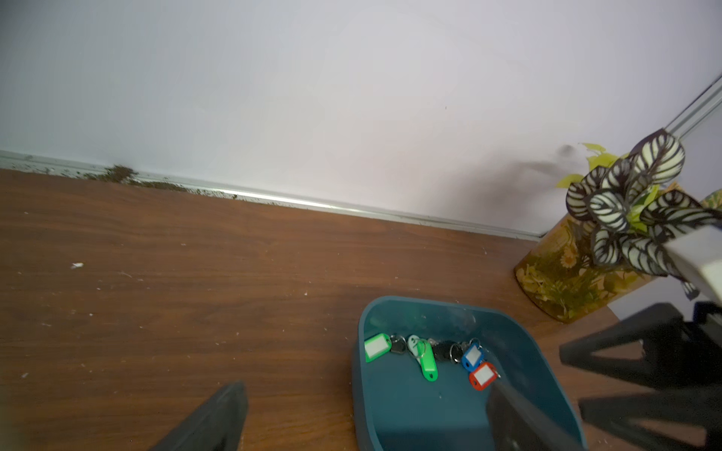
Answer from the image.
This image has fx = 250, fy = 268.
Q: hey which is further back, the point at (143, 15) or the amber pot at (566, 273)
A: the amber pot at (566, 273)
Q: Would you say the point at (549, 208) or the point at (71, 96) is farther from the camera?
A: the point at (549, 208)
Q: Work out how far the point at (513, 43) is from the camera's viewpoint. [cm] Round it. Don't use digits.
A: thirty-seven centimetres
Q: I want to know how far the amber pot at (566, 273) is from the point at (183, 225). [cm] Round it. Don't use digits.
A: sixty-three centimetres
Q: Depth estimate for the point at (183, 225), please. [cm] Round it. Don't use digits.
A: thirty-five centimetres
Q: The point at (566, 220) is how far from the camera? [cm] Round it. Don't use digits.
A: forty-six centimetres
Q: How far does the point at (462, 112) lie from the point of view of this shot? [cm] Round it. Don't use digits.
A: forty-three centimetres
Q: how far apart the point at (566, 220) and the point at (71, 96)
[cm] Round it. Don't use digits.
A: seventy-six centimetres
